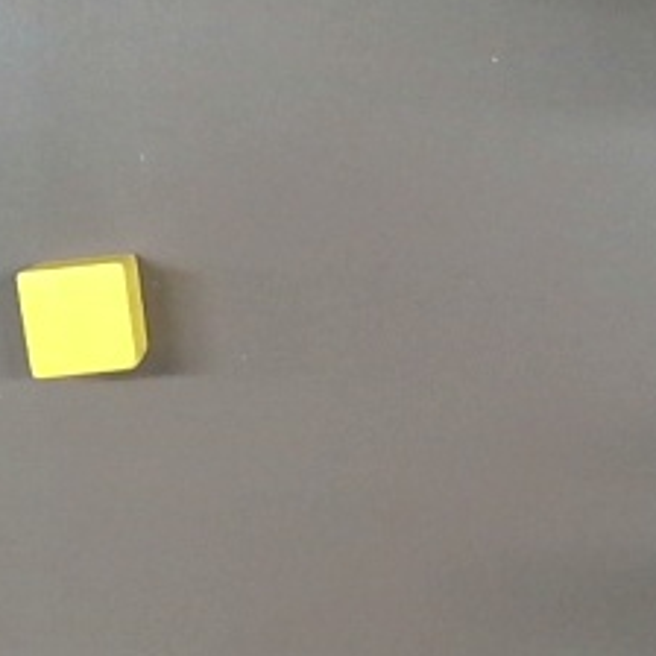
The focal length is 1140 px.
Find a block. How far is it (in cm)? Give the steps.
Location: (83, 308)
Opposite edges: (24, 324), (141, 311)
Apparent span = √((141 - 24)² + (324 - 311)²) = 118 px
Real span ≈ 5.3 cm
Distance = focal length × real span / apparent span = 1140 × 5.3 / 118 = 51.2 cm
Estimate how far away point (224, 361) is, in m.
0.567
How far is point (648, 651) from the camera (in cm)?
59.6
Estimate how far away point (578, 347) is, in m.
0.561
